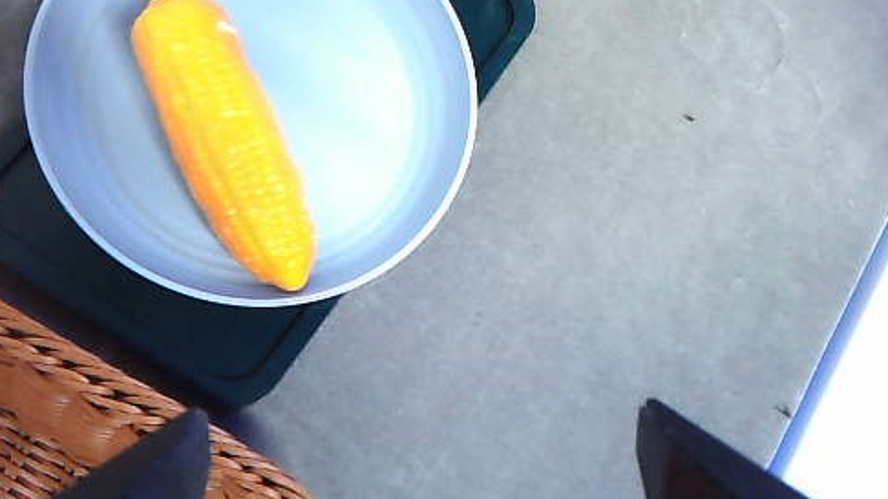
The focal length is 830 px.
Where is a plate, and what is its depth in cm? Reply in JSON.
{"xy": [353, 42], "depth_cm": 42.4}
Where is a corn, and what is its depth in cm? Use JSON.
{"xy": [220, 125], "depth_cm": 35.9}
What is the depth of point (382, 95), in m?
0.421
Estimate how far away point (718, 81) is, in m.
0.472
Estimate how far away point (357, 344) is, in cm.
39.7
